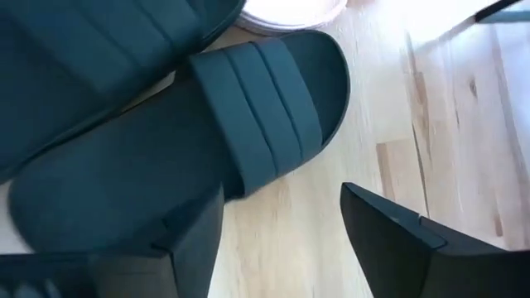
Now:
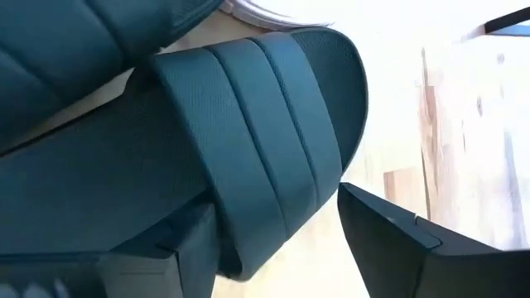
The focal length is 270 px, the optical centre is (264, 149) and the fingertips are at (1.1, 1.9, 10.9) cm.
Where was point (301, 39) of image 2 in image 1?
[289, 41]
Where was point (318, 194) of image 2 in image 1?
[301, 152]
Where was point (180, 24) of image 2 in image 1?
[207, 36]
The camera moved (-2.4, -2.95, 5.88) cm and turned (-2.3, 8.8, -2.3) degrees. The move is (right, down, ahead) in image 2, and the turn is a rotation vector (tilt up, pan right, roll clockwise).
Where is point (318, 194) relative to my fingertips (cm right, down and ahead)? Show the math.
In image 1: (301, 152)
Lens distortion: small
Without the rotation = (301, 152) rotated by (2.3, -8.8, 2.3) degrees = (259, 142)
Shift in x = 259 - 318 = -59 px
Pixels from centre = 259 - 264 = -5 px
Depth = (focal length · move right - pixels from centre · move ahead) / shift = (270 · (-2.4) - (-5) · 5.88) / (-59) = (-648 - (-29.4)) / (-59) = -618.6 / (-59) = 10.5 cm
Right of the camera = (x - centre x) · depth / focal length = (318 - 264) · 10.5 / 270 = 2.1 cm
Down from the camera = (y - centre y) · depth / focal length = (194 - 149) · 10.5 / 270 = 1.8 cm
From the fingertips = (right, down, depth) - fingertips = (2.1, 1.8, 10.5) - (1.1, 1.9, 10.9) = (1.0, -0.1, -0.4) cm
Would the fingertips close on that exact spot? yes
